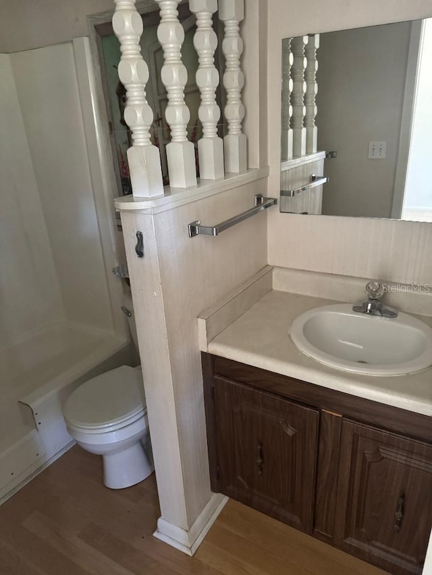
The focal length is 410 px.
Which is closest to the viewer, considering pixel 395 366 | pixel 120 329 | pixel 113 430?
pixel 395 366

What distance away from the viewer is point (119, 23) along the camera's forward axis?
931mm

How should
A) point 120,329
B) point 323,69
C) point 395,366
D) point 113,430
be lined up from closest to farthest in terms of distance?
1. point 395,366
2. point 323,69
3. point 113,430
4. point 120,329

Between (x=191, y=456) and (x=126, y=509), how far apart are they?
1.59 feet

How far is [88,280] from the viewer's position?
7.70 ft

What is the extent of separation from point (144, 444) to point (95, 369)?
45 cm

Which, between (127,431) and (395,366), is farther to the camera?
(127,431)

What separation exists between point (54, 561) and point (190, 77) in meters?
1.81

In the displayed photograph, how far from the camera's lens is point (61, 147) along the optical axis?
210 centimetres

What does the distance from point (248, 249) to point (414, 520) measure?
955 millimetres

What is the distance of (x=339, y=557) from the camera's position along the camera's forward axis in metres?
1.42

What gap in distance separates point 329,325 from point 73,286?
1604mm

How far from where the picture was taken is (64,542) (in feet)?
4.97

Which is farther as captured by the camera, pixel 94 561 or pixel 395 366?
pixel 94 561

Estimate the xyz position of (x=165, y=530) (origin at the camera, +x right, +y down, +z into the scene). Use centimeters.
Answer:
(-18, 88, 150)

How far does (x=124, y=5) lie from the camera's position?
92 cm

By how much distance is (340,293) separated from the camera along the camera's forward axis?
1.51 metres

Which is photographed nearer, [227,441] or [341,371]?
[341,371]

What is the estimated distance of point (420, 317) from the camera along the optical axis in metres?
1.36

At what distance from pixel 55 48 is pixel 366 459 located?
208cm

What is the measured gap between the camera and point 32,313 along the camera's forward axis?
246 cm

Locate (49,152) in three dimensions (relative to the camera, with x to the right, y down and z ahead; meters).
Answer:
(-0.87, -0.71, 2.17)

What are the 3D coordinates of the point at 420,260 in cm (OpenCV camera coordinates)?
(66, -9, 134)
